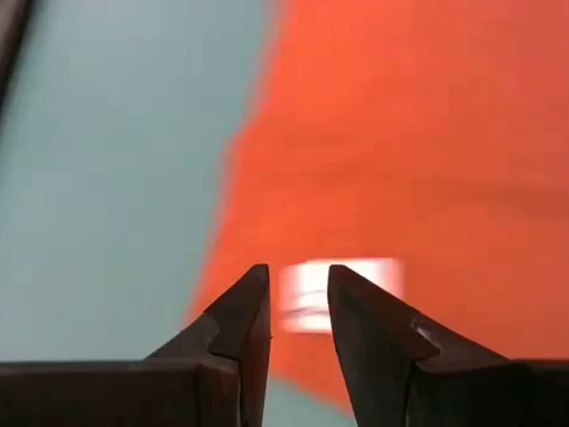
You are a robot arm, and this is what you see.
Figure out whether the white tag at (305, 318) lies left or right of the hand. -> Right
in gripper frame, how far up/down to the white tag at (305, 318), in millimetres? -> 62 mm down
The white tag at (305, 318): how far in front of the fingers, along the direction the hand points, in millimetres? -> Approx. 73 mm
